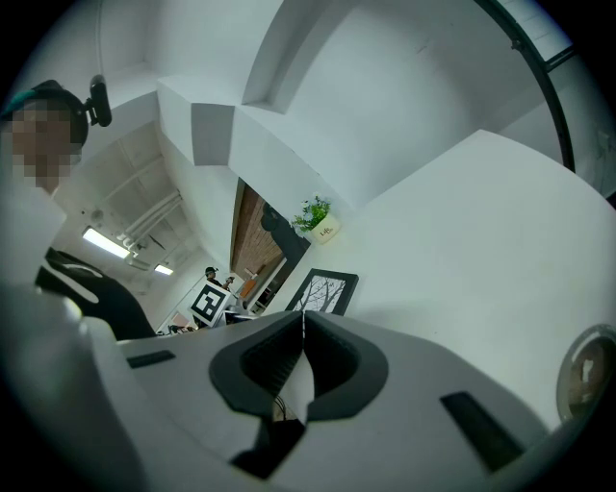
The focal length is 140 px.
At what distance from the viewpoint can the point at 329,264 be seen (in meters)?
0.41

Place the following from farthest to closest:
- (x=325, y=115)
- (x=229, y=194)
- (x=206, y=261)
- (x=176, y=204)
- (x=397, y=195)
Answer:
(x=206, y=261) → (x=176, y=204) → (x=229, y=194) → (x=325, y=115) → (x=397, y=195)

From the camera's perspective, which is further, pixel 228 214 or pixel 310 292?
pixel 228 214

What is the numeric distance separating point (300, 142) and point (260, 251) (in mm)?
1776

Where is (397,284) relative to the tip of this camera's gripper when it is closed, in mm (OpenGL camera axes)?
(132, -6, -75)

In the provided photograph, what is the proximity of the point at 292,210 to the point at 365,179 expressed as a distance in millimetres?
413

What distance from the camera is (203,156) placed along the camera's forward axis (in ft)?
2.18

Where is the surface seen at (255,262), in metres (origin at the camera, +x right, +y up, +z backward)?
(-0.993, -0.380, -2.664)

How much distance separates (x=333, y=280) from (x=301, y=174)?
49.0 centimetres

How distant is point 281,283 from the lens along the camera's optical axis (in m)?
1.35

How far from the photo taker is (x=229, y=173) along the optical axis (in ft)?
3.19

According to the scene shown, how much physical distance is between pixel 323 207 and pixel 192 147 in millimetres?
784

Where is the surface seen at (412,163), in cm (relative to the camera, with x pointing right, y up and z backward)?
(42.4, 32.1, -47.3)

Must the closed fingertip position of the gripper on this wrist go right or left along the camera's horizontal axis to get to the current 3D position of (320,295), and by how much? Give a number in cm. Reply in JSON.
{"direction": "right", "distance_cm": 3.0}

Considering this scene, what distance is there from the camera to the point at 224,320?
193 mm

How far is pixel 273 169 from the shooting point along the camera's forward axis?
0.65 metres

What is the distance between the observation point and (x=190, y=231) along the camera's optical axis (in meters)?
3.73

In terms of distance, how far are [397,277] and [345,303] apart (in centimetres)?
9.2

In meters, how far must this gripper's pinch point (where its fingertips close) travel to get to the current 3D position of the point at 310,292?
0.18

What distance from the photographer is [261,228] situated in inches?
62.38

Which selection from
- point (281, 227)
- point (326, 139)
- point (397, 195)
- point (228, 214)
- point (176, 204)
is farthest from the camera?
point (176, 204)

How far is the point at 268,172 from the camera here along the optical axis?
0.68m

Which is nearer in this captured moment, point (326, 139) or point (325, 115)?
point (325, 115)

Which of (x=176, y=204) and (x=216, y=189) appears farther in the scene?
(x=176, y=204)

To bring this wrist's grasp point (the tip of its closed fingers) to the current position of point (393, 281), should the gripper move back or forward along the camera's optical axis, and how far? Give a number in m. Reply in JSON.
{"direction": "forward", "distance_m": 0.086}

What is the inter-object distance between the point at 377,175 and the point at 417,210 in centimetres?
42.3

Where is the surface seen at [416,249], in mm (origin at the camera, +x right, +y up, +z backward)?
(167, -10, -195)
